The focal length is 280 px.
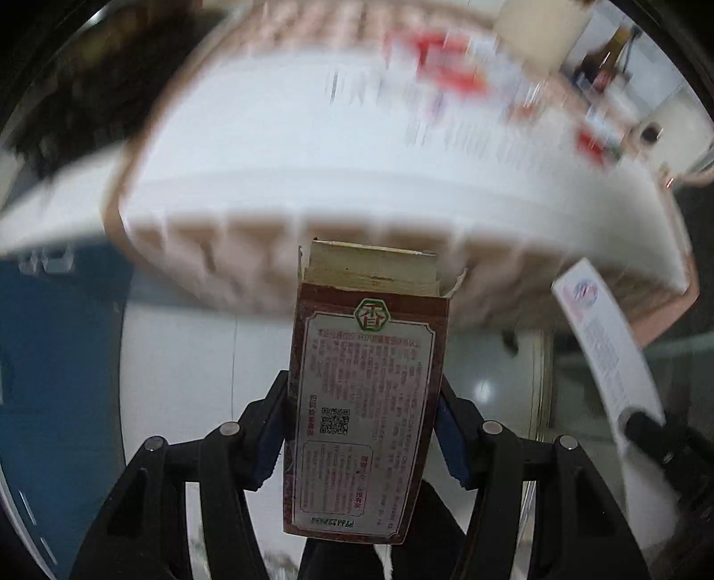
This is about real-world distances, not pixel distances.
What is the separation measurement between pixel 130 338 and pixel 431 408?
128.0cm

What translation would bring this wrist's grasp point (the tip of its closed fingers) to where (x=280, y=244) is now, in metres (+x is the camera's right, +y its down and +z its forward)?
(-0.068, -0.085, 0.094)

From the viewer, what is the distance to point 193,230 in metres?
0.200

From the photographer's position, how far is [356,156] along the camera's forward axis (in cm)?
20.8

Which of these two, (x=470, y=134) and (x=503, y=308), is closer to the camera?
(x=470, y=134)

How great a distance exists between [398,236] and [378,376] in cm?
14.7

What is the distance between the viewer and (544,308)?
0.369 metres

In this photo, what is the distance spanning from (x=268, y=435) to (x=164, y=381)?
111.4 cm

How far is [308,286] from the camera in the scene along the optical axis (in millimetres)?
93

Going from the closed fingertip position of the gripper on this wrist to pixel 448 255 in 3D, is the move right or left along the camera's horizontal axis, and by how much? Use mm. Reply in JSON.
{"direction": "right", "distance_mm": 79}

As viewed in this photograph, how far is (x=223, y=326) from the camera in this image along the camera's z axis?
0.922m

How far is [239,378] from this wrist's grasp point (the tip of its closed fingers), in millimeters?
907

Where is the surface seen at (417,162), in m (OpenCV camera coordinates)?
(0.050, -0.122, 0.212)

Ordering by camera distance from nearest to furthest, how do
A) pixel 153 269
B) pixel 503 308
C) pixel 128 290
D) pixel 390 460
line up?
pixel 390 460
pixel 153 269
pixel 503 308
pixel 128 290

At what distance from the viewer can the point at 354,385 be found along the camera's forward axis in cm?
8.9

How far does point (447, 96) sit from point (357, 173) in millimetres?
178

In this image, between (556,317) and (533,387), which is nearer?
(556,317)

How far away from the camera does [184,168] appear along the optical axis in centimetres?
19.4

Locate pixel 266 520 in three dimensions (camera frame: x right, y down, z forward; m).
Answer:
(-0.363, 0.845, 0.769)

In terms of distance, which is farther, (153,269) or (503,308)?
(503,308)

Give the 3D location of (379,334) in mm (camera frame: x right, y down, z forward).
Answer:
(6, 11, 91)

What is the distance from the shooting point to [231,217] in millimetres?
194

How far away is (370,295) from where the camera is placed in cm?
9.3

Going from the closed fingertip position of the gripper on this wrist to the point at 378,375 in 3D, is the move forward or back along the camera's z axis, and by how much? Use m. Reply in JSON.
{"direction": "back", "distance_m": 0.041}

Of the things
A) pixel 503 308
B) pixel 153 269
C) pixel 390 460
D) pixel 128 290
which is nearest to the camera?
pixel 390 460

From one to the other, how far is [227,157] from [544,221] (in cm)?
30.3

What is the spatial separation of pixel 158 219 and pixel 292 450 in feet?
0.741
